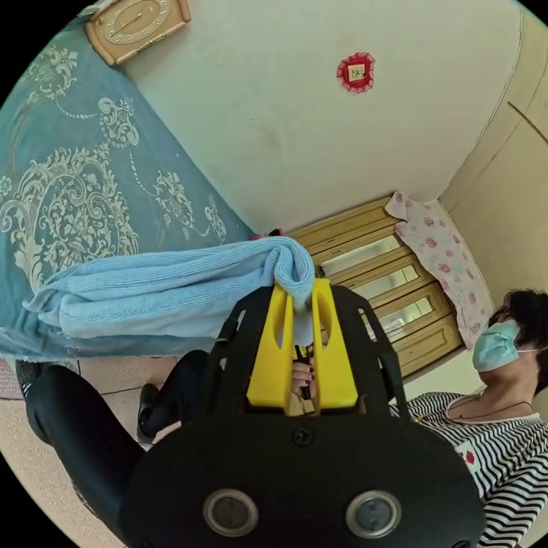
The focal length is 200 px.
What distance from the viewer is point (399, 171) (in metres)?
1.683

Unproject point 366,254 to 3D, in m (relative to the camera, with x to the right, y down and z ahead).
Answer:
(0.979, -0.222, 1.956)

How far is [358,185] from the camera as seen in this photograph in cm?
181.0

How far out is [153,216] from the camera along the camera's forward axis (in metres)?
0.633

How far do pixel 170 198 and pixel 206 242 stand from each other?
30.1cm

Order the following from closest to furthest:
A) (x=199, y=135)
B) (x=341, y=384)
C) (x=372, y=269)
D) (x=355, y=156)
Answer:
(x=341, y=384)
(x=199, y=135)
(x=355, y=156)
(x=372, y=269)

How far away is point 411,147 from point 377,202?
0.779 meters

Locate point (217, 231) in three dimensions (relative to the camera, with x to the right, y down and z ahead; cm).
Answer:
(-35.1, -26.1, 119.5)

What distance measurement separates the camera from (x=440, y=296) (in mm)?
1589

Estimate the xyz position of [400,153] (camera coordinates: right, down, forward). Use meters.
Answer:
(1.160, -1.184, 1.449)

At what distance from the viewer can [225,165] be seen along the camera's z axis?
1263 millimetres

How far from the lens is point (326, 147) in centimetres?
131.4

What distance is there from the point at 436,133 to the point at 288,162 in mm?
1491

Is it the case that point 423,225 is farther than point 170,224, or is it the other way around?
point 423,225

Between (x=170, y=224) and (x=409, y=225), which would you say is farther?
(x=409, y=225)

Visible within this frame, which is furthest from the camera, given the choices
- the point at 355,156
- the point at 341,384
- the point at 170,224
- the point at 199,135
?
the point at 355,156

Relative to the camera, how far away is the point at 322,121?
1.098 meters

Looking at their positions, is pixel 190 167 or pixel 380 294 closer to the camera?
pixel 190 167

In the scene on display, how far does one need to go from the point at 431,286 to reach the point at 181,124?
2502 millimetres

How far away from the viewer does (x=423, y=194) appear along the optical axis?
2179 millimetres

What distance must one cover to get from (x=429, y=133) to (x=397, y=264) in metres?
1.396

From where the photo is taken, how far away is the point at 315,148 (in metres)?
1.306

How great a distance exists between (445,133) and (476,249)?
167.0 cm
